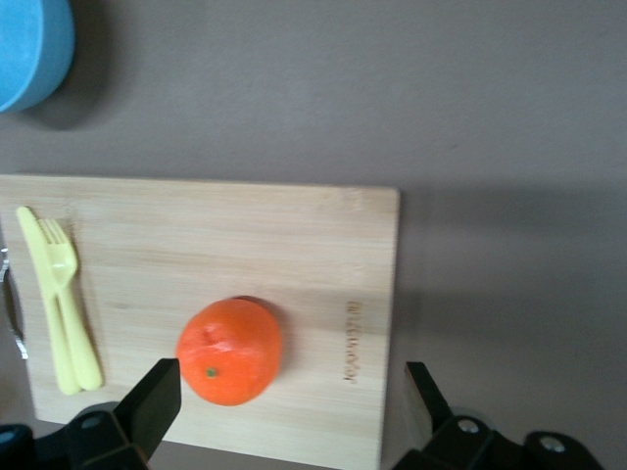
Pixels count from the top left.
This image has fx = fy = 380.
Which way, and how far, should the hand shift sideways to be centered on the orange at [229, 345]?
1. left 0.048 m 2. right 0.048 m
1
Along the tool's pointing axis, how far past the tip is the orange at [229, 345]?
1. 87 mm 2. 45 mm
1
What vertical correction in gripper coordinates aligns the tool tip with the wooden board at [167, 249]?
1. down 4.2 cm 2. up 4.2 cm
2
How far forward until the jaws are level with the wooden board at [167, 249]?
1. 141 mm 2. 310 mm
1
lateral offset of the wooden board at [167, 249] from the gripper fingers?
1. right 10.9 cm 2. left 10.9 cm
2
